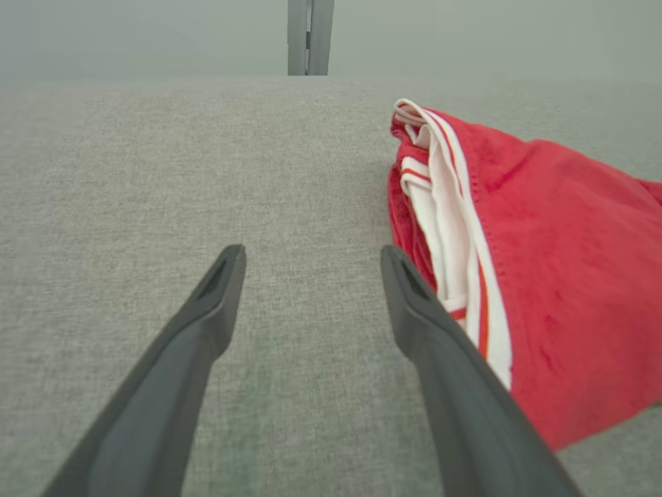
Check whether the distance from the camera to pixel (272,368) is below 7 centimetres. no
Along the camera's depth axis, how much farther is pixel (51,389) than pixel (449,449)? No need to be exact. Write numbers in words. four centimetres
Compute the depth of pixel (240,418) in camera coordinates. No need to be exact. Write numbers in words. eleven centimetres
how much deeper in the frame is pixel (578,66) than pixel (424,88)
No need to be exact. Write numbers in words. forty-two centimetres
